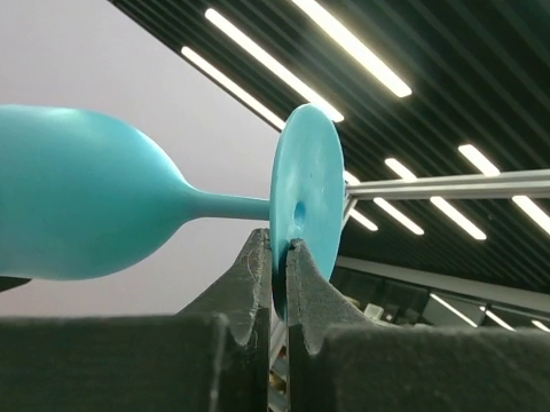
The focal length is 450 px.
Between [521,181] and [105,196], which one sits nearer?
[105,196]

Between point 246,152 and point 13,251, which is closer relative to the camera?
point 13,251

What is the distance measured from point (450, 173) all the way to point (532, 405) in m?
3.098

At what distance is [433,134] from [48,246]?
269.4 cm

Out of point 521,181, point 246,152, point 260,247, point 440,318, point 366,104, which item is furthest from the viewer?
point 440,318

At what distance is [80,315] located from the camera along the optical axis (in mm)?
836

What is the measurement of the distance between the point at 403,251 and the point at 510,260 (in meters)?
1.177

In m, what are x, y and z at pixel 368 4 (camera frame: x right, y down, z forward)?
(0.431, -0.934, 2.016)

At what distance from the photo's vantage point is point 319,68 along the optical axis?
2650mm

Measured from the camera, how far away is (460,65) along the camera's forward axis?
6.746ft

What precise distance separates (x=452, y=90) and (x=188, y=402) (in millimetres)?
2451

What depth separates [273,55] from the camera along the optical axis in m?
2.761

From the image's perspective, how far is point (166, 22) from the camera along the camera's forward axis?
3.068 meters

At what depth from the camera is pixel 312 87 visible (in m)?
2.866

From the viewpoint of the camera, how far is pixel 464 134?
247.5 cm

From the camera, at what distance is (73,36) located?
820 mm

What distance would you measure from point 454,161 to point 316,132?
112.58 inches

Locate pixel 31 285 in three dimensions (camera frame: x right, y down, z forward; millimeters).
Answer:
(-432, 141, 799)

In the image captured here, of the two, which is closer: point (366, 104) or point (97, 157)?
point (97, 157)

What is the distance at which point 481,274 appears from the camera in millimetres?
4118

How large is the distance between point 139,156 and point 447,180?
2.306 ft

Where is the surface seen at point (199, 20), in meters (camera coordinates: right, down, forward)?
(-0.486, -1.206, 2.848)

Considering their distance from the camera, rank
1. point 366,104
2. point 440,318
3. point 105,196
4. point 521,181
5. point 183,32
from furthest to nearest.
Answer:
point 440,318 → point 183,32 → point 366,104 → point 521,181 → point 105,196
